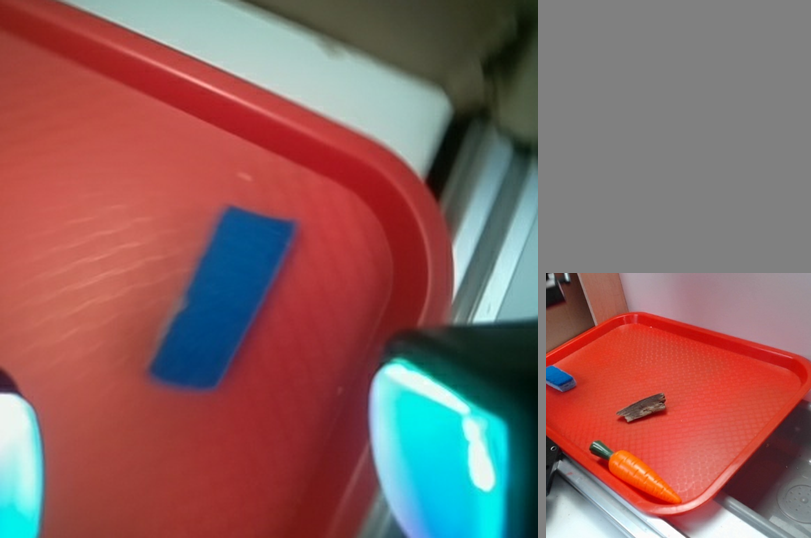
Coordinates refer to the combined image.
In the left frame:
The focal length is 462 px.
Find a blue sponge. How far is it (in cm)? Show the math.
Pixel: (222, 298)
Edges: (181, 386), (262, 216)
Apparent span = √((262 − 181)² + (386 − 216)²) = 188 px
True span ≈ 7.0 cm
Depth = focal length × true span / apparent span = 462 × 7.0 / 188 = 17.2 cm
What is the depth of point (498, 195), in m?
0.176
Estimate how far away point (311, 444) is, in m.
0.168
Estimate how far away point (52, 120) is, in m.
0.180
